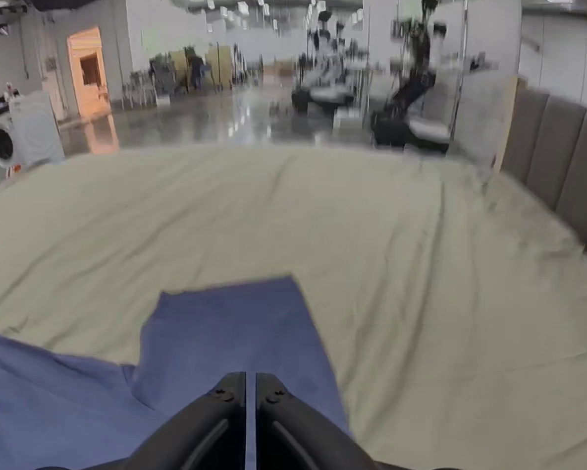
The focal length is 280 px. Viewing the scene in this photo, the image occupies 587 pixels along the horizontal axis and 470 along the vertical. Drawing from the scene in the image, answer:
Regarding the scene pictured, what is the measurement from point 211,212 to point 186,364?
0.297 m

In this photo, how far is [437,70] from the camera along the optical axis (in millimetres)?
1842

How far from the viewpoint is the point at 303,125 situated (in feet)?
10.749

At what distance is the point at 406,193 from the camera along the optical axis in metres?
0.599

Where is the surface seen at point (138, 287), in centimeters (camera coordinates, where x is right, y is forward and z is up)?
(-19.4, 31.3, -6.4)

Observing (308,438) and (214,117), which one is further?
(214,117)

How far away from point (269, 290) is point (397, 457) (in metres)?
0.223

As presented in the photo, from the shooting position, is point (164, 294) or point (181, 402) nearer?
point (181, 402)

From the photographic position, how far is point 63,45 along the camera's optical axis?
459.6 centimetres

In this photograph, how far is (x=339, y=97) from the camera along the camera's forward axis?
3.587 meters

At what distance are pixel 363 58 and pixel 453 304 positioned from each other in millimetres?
4181

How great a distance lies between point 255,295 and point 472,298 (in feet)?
0.959

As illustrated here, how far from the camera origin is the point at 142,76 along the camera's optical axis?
17.499 feet

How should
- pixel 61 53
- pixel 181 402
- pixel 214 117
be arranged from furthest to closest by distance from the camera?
pixel 61 53 → pixel 214 117 → pixel 181 402

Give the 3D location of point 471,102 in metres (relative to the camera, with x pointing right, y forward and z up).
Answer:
(1.923, 2.446, 1.415)

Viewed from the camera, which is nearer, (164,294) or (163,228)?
(164,294)

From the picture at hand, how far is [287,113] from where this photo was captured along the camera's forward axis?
3852mm

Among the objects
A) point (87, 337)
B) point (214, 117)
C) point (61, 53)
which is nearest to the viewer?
point (87, 337)

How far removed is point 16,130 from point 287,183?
2715 millimetres

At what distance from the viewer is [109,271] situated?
33.1cm

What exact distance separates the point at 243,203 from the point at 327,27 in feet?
12.493

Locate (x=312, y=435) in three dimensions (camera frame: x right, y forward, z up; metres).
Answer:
(0.007, 0.068, -0.057)

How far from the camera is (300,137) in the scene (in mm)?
2788
